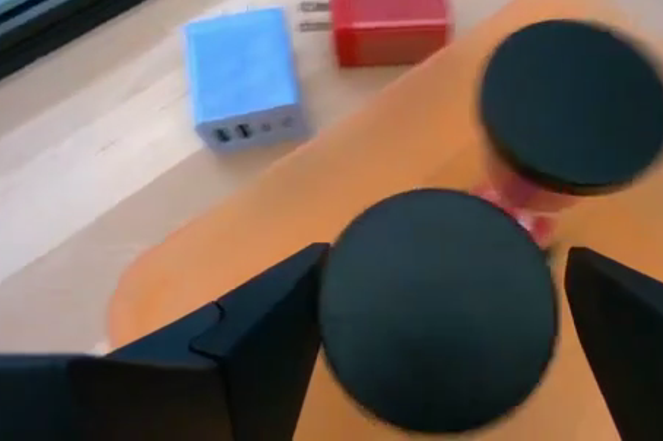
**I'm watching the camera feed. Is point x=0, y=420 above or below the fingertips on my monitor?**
In the picture, point x=0, y=420 is below the fingertips.

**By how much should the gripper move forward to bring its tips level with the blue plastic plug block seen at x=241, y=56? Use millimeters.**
Roughly 114 millimeters ahead of the tips.

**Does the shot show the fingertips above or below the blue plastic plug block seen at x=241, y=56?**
The fingertips appear below the blue plastic plug block seen at x=241, y=56 in the shot.

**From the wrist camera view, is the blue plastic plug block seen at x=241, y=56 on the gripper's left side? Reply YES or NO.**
YES

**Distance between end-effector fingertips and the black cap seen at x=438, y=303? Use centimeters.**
The gap is 2.6 centimeters.

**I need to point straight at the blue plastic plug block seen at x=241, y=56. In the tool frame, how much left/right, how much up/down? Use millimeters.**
It's 81 millimeters to the left and 37 millimeters up.

